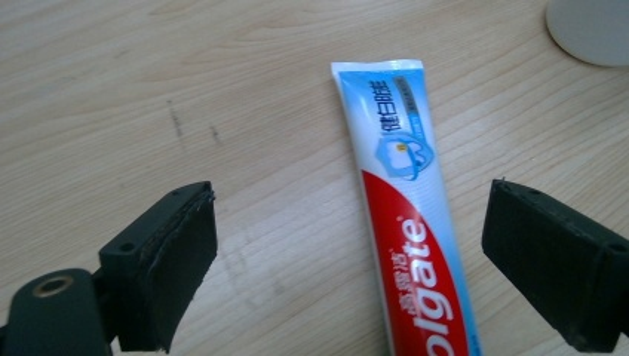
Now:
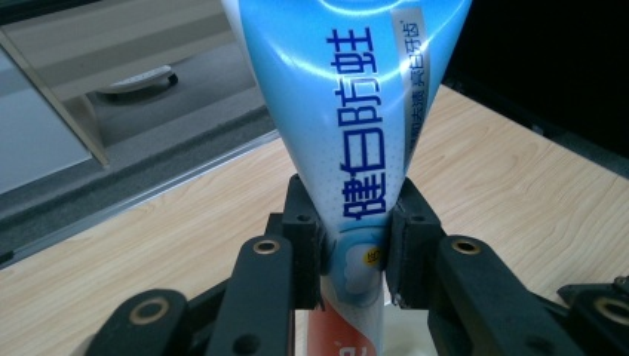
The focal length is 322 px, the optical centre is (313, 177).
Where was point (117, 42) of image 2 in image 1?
out of view
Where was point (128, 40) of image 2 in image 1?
out of view
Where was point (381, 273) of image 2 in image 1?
on the gripper
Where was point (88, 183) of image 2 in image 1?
out of view
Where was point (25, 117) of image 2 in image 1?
out of view
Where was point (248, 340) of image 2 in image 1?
on the gripper
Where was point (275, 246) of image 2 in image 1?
on the gripper
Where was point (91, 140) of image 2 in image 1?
out of view
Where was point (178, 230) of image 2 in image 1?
out of view
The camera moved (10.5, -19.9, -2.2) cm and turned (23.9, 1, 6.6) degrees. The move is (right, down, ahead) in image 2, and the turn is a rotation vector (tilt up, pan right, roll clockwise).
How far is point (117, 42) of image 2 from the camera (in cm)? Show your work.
Match in image 1: out of view, so can't triangulate
Estimated depth ≈ 118.9 cm
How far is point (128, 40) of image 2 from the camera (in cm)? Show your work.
Match in image 1: out of view, so can't triangulate
Estimated depth ≈ 120.3 cm
